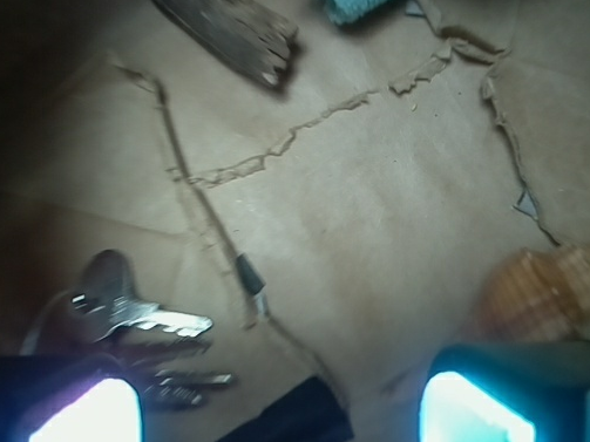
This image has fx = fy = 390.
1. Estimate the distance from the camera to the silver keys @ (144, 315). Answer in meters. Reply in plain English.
It's about 0.136 metres away.
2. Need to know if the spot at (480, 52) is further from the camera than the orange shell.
Yes.
